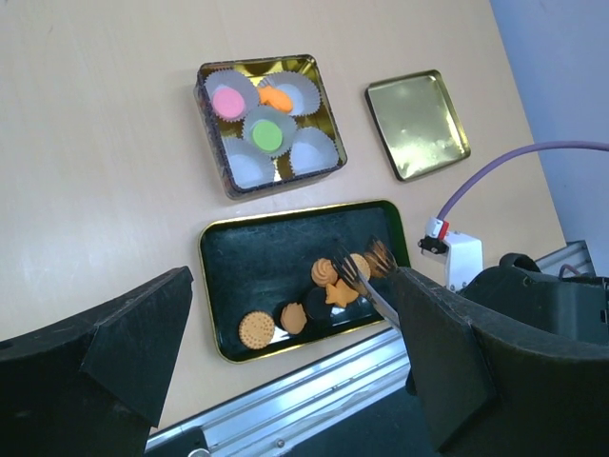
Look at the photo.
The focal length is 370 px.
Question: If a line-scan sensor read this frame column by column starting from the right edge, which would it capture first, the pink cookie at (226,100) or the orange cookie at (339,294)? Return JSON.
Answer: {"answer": "the orange cookie"}

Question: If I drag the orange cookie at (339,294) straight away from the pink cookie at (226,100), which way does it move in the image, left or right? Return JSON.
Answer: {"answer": "right"}

